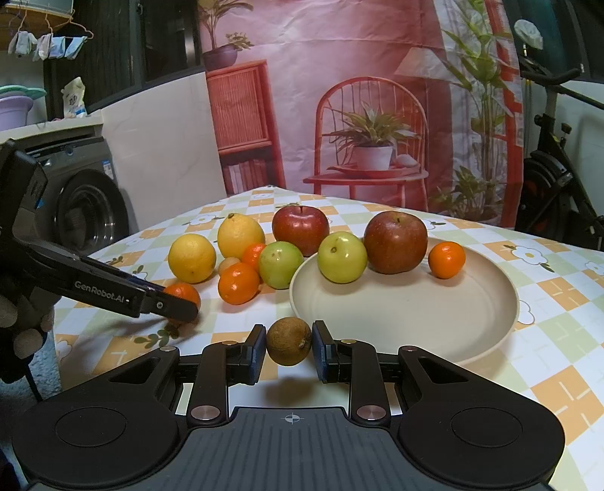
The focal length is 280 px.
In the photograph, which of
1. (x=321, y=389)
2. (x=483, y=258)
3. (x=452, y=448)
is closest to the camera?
(x=452, y=448)

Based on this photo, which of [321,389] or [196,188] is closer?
[321,389]

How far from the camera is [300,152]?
2.920ft

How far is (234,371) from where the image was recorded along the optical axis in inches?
3.86

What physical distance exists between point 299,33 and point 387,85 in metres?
0.342

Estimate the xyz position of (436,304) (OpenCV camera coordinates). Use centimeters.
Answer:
(12.7, 3.5, 21.7)

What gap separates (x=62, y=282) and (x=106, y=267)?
0.094 meters

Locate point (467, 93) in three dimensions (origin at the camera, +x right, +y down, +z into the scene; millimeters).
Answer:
(661, -634, 747)

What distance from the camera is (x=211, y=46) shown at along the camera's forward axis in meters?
0.705

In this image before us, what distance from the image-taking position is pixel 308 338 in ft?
0.454

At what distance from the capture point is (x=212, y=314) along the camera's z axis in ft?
0.842

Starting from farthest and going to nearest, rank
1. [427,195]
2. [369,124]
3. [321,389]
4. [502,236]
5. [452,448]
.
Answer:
[427,195]
[369,124]
[502,236]
[321,389]
[452,448]

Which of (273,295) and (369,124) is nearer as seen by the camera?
(273,295)

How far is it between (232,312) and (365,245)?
0.465 feet

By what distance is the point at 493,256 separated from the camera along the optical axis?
11.00 inches

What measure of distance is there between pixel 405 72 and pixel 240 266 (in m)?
0.921

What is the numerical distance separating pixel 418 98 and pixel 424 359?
101.2 cm

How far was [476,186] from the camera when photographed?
913mm

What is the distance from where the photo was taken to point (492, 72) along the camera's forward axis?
26.91 inches

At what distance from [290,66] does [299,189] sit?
43.2 centimetres

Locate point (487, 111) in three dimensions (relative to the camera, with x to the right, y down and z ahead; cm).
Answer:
(76.6, -59.1, 76.6)

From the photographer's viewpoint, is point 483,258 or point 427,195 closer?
point 483,258

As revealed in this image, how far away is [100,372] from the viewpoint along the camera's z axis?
18.8cm
